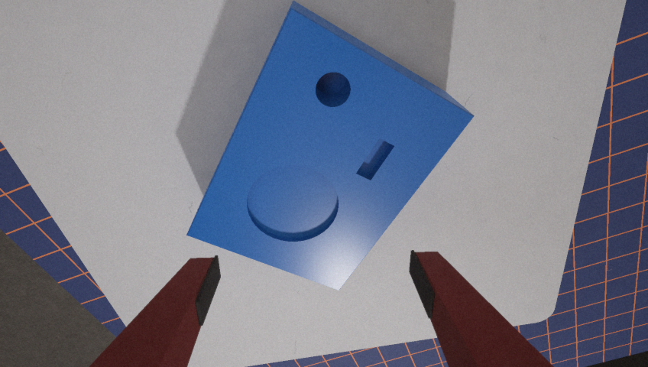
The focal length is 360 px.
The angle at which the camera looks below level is 60 degrees.
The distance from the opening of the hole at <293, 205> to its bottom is 3 millimeters.
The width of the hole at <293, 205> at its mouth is 46 millimeters.
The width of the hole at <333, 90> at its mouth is 15 millimeters.
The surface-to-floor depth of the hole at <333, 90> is 19 millimeters.
